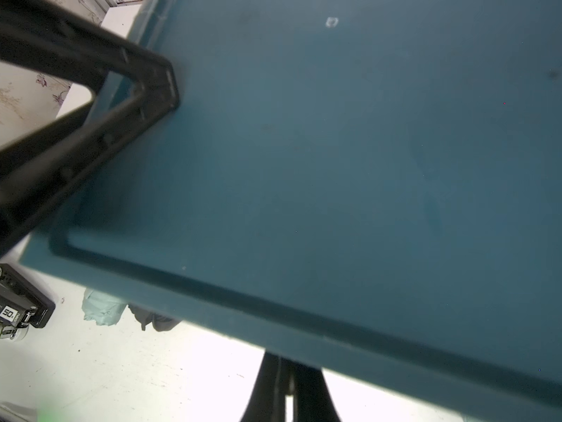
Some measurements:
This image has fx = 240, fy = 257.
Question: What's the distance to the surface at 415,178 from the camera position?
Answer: approximately 7.2 centimetres

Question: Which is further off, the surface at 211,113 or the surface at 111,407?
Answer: the surface at 111,407

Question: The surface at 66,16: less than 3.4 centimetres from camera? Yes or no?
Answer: no

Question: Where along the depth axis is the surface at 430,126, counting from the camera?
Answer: approximately 7.7 centimetres

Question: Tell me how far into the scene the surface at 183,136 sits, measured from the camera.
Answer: approximately 9.3 centimetres

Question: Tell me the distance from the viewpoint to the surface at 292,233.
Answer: approximately 7.6 centimetres

